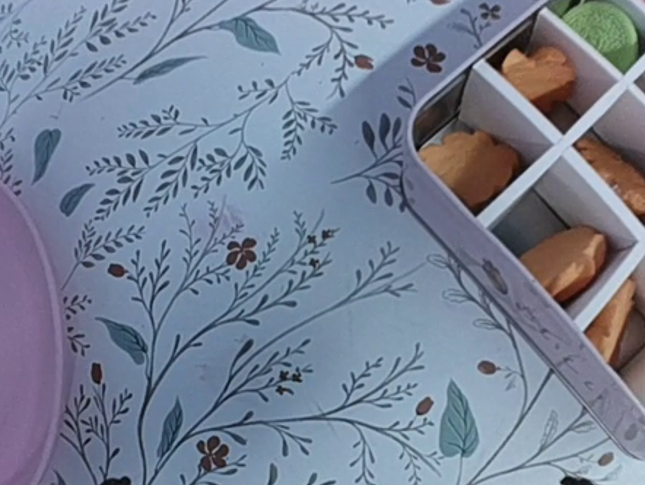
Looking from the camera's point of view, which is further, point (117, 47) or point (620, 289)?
point (117, 47)

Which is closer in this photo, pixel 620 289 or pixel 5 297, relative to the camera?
pixel 620 289

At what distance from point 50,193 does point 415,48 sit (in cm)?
20.2

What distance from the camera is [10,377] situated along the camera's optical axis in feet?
0.71

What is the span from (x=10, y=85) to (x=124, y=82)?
0.295 ft

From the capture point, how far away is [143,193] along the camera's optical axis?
0.23 metres

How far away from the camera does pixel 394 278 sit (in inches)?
8.18

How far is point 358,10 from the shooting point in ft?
0.77

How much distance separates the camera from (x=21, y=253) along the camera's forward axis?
8.77 inches

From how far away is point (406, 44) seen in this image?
0.23m

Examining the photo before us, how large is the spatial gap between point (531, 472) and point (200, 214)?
0.19m

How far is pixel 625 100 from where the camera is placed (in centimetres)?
16.4

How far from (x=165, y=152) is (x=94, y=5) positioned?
124 mm

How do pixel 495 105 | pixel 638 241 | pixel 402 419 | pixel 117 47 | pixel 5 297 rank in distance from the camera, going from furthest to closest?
pixel 117 47
pixel 5 297
pixel 402 419
pixel 495 105
pixel 638 241

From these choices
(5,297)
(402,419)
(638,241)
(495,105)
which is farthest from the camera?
(5,297)

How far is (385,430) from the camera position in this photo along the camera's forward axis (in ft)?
0.64

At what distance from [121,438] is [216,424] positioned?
0.05 meters

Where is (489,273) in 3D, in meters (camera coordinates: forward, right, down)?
(0.178, 0.062, 0.011)

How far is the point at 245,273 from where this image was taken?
0.710ft

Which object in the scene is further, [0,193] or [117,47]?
[117,47]

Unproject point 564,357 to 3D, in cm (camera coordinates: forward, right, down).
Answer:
(17.0, 9.1, 4.3)

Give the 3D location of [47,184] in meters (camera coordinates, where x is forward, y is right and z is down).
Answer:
(0.241, -0.149, -0.032)

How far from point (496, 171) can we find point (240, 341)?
0.13 metres
